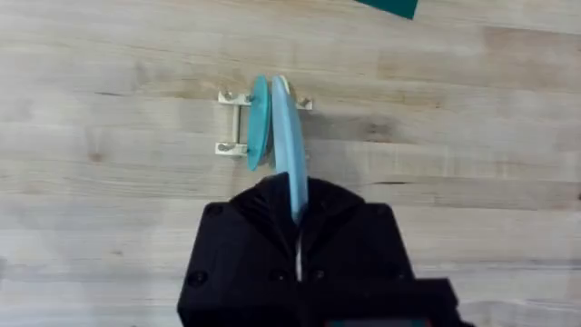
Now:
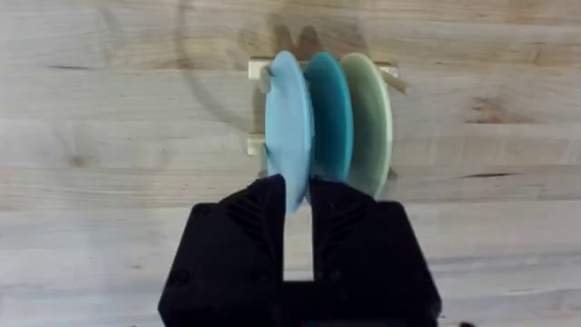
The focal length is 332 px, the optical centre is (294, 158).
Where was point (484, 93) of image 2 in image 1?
[374, 121]
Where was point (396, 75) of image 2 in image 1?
[311, 108]
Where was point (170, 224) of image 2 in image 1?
[152, 213]
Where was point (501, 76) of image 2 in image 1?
[383, 111]
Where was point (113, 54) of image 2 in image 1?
[137, 87]
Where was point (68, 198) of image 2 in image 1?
[82, 186]
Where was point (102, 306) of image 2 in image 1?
[80, 293]
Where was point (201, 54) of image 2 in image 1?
[191, 90]
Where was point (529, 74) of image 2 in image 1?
[401, 110]
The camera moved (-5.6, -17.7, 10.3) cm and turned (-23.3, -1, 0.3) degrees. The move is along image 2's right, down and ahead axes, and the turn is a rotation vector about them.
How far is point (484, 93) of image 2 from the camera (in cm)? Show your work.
In image 1: (374, 121)
Lens distortion: small
Corrected for the turn = (374, 121) rotated by (23.3, 1, -0.3) degrees = (392, -32)
Parallax in y = -32 - 93 = -125 px
Pixels from centre = -32 - 158 = -190 px
Depth = (focal length * move down - pixels from centre * move ahead) / parallax = (332 * (-17.7) - (-190) * 10.3) / (-125) = (-5876.4 - (-1957)) / (-125) = -3919.4 / (-125) = 31.4 cm
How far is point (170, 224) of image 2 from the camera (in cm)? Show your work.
In image 1: (152, 213)
Lens distortion: small
Corrected for the turn = (152, 213) rotated by (23.3, 1, -0.3) degrees = (157, 77)
Parallax in y = 77 - 224 = -147 px
Pixels from centre = 77 - 158 = -81 px
Depth = (focal length * move down - pixels from centre * move ahead) / parallax = (332 * (-17.7) - (-81) * 10.3) / (-147) = (-5876.4 - (-834.3)) / (-147) = -5042.1 / (-147) = 34.3 cm
